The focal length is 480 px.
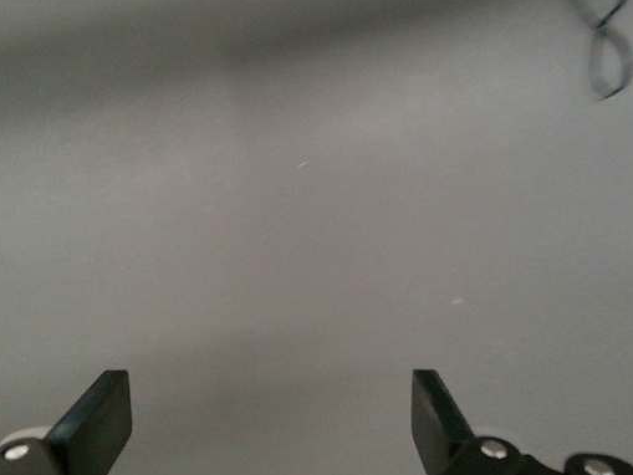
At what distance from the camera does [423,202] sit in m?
0.542

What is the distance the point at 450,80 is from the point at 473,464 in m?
0.495

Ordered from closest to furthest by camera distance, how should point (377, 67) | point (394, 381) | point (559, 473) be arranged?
point (559, 473)
point (377, 67)
point (394, 381)

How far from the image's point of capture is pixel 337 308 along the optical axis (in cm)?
55.6

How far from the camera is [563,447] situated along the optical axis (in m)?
0.569

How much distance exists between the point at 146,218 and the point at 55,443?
1.510ft

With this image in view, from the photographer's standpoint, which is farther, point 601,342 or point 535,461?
point 601,342

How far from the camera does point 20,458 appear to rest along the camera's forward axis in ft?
0.333

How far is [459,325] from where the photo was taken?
0.557m

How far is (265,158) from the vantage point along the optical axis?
21.21 inches

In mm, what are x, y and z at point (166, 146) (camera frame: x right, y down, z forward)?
(-172, -105, 539)

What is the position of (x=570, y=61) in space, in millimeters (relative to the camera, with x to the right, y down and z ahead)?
(277, -192, 527)

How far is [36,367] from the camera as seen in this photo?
56.8 centimetres

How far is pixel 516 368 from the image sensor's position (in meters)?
0.561

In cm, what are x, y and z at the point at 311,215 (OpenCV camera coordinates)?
(-0.6, -2.5, 54.5)

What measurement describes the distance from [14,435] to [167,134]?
1.358 ft

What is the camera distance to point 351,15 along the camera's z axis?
0.524 m

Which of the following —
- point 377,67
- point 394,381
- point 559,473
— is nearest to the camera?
point 559,473

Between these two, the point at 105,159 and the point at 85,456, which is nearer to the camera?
the point at 85,456

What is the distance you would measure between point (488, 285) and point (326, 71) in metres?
0.300

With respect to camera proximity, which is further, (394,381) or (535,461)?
(394,381)

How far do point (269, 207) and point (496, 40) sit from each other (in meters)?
0.311

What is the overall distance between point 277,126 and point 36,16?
1.013ft
